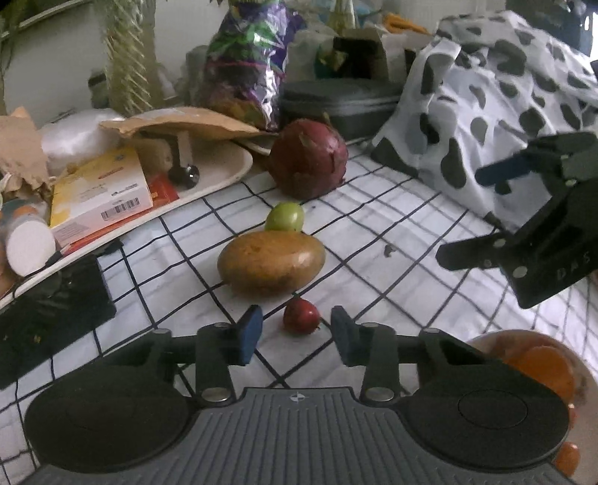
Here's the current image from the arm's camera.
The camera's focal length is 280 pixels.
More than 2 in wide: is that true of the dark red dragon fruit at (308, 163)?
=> yep
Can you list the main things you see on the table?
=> I see a small red fruit, an oval brown item, a small green fruit, a round dark red item, a dish of orange-red produce, a tray with a yellow and white box, a shiny bag and a spotted cloth.
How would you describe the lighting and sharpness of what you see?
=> The lighting is soft and rather dim, and the picture is slightly soft and grainy but the main objects are clear.
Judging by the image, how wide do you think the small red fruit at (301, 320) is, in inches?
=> 0.9 in
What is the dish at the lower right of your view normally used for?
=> Holding or serving food
